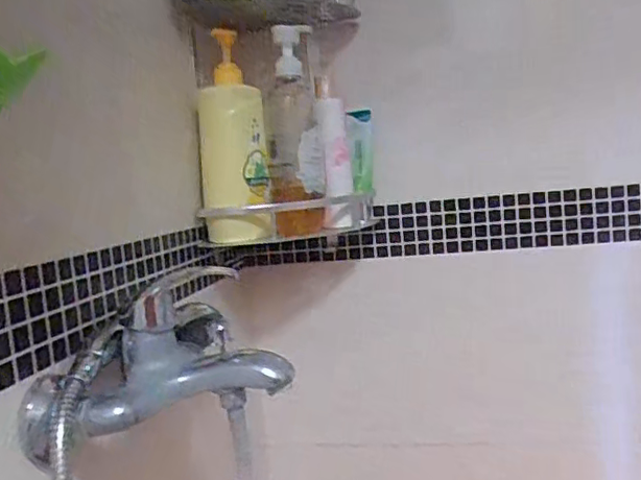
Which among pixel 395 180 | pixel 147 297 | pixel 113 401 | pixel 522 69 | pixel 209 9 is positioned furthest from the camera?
pixel 395 180

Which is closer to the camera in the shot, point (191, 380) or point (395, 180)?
point (191, 380)

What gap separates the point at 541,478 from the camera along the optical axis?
95.5 centimetres

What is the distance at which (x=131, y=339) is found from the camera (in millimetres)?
514

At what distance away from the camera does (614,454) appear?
0.923m

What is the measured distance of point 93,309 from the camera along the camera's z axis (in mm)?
550

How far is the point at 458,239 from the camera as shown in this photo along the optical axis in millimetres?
920

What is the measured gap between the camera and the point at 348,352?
0.978 meters

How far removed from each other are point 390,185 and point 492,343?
54.0 centimetres

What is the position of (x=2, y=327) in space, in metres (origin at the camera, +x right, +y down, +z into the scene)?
(-0.226, 0.062, 0.436)

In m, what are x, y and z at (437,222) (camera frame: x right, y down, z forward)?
(0.174, -0.026, 0.912)

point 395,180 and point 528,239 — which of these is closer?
point 528,239

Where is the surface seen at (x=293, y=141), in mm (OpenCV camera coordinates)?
(-35, -131, 814)

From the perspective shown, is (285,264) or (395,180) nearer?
(285,264)

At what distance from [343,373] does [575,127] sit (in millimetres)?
672

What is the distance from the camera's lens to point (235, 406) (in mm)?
519

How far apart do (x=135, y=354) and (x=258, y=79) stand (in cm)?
41.7

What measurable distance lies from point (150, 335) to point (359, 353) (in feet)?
1.682

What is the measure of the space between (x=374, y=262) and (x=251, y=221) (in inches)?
9.71

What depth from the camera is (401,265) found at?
94.5cm

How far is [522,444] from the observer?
951mm

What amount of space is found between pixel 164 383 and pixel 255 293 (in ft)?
1.519

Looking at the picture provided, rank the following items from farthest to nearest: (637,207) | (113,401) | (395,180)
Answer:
(395,180) → (637,207) → (113,401)
